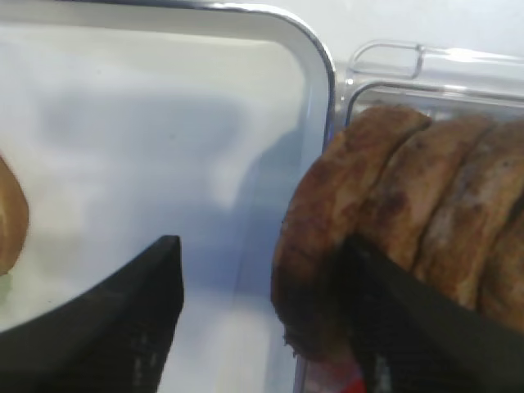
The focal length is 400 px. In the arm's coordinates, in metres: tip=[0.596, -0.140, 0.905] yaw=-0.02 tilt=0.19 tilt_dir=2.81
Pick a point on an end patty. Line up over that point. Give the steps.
End patty: at (324, 245)
Where the gripper would land: (289, 192)
Gap right in the image ≈ 0.019 m
Gap up in the image ≈ 0.012 m (measured in the arm's xy plane; from this camera angle, the point appears below the landing spot)
Image right, in the arm's axes = (cos(yaw), sin(yaw)) = (cos(-0.02), sin(-0.02)) = (1.000, -0.020)
Image up, in the arm's axes = (-sin(yaw), cos(yaw)) = (0.020, 1.000)
Move = gap right × image right + gap up × image up = 0.019 × (1.000, -0.020) + 0.012 × (0.020, 1.000) = (0.019, 0.012) m
New position = tip + move = (0.596, -0.140) + (0.019, 0.012) = (0.615, -0.128) m
Distance to move = √(0.019² + 0.012²) = 0.022 m
Lined up already (within 0.02 m)? 0.022 ≥ 0.02, so no
